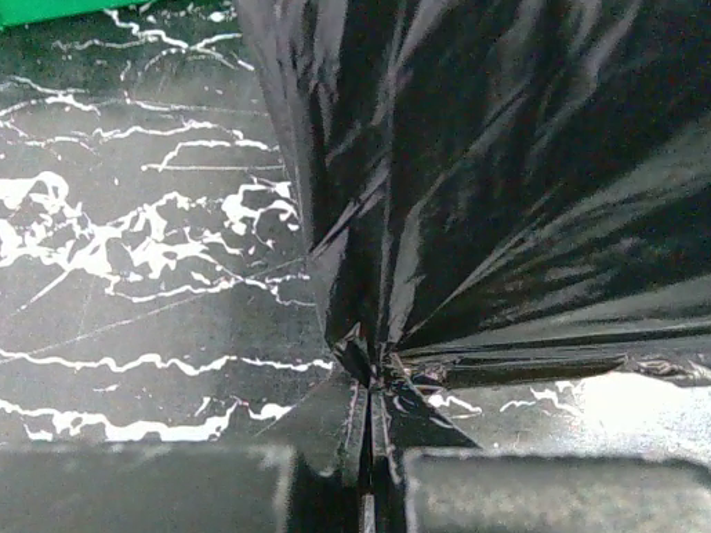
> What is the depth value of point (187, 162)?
about 327 millimetres
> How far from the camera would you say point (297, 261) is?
about 307 millimetres
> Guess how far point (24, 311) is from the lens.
about 301 millimetres
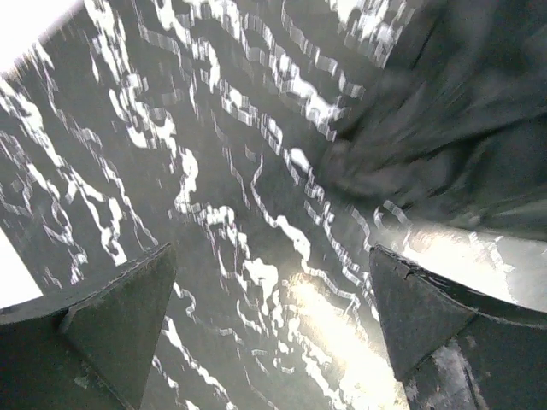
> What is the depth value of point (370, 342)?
about 339 millimetres
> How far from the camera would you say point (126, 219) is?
about 394 millimetres
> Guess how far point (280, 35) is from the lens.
about 371 millimetres
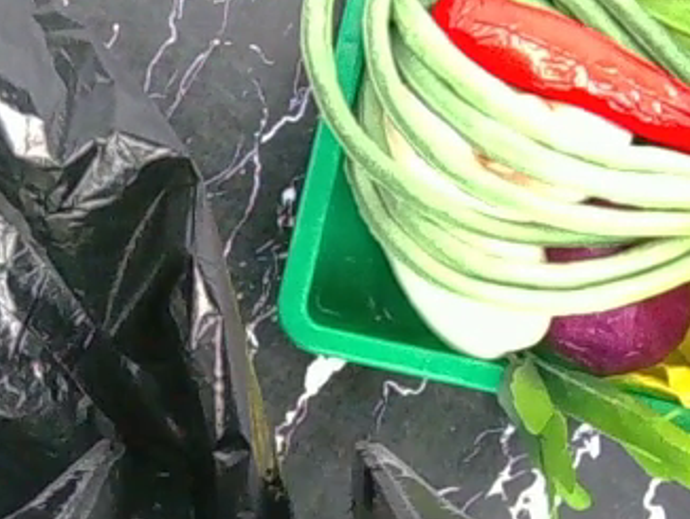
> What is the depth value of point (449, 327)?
about 342 millimetres
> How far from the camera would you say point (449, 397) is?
about 403 millimetres
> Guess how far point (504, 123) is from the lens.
about 318 millimetres
